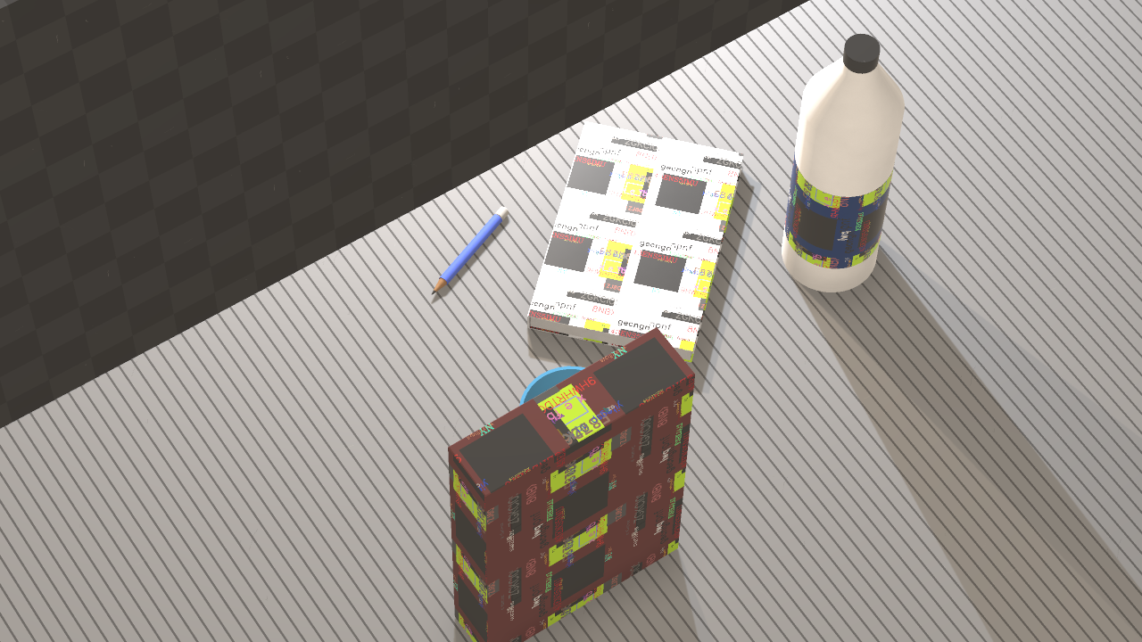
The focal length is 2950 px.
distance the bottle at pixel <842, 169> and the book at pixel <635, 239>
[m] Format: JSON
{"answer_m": 0.25}
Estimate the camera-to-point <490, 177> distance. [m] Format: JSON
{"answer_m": 2.77}
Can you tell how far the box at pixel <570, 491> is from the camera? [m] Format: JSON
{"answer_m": 2.34}
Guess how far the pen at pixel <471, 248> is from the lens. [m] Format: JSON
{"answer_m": 2.71}
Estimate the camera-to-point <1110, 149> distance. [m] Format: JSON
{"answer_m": 2.80}
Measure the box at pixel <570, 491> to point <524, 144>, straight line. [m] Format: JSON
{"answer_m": 1.11}
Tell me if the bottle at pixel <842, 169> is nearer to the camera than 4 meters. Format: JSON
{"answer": true}
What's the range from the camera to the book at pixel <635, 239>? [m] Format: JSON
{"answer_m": 2.71}
